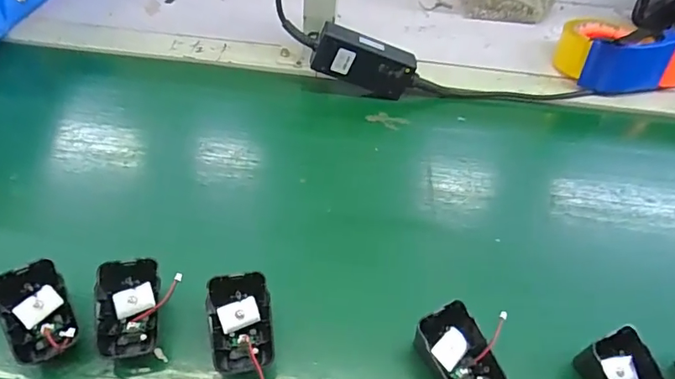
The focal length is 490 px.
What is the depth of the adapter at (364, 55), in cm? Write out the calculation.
Edge pixels: (317, 45), (412, 82)
True size: about 11.8 cm
Apparent size = sqrt((412 - 317)^2 + (82 - 45)^2) = 102 px
Depth = focal length * true size / apparent size = 490 * 11.8 / 102 = 56.7 cm
